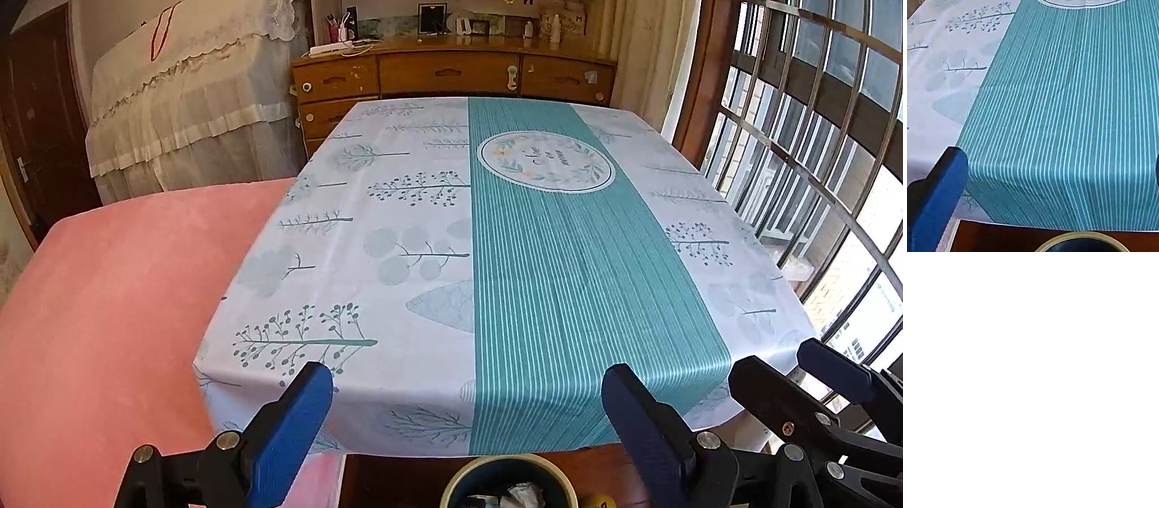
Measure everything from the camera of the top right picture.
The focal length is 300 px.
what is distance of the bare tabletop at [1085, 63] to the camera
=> 0.306 metres.
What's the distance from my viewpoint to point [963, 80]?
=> 0.341 metres.
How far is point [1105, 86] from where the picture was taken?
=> 0.280 metres.
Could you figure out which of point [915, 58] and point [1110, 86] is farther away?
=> Point [915, 58].
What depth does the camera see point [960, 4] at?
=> 0.488 metres.
